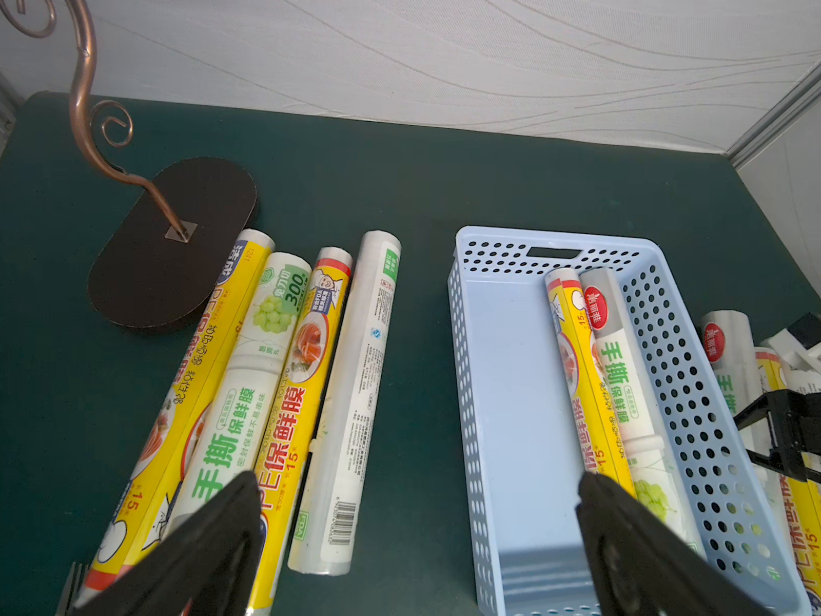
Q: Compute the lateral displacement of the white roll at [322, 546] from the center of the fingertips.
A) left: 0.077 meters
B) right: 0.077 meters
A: A) left: 0.077 meters
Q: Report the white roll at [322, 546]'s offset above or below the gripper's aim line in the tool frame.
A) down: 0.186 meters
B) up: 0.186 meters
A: A) down: 0.186 meters
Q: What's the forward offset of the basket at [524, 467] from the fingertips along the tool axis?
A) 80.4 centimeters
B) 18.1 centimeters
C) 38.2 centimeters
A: B) 18.1 centimeters
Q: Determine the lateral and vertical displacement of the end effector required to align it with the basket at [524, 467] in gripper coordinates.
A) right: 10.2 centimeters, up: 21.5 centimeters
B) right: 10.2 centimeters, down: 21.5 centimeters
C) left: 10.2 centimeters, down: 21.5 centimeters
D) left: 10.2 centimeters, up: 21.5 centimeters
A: B) right: 10.2 centimeters, down: 21.5 centimeters
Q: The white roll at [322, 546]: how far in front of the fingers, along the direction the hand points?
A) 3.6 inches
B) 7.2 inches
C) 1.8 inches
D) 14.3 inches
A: A) 3.6 inches
